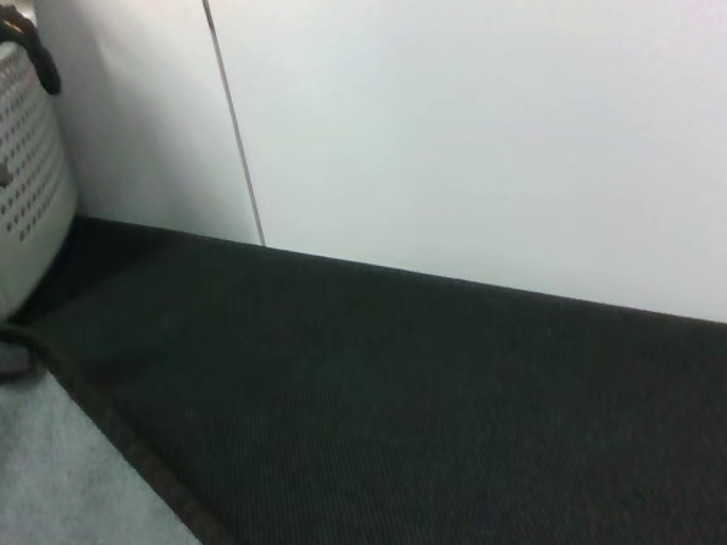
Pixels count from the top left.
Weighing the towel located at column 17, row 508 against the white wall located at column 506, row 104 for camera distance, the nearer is the towel.
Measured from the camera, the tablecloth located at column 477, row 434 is 12.7 inches away.
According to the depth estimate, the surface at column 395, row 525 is 11.2 inches from the camera.
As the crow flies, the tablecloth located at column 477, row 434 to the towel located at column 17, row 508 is 6.6 inches.
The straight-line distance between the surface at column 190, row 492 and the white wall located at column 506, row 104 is 9.0 inches.
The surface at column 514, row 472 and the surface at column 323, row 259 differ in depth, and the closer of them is the surface at column 514, row 472.
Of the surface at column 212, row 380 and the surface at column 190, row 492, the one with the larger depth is the surface at column 212, row 380.
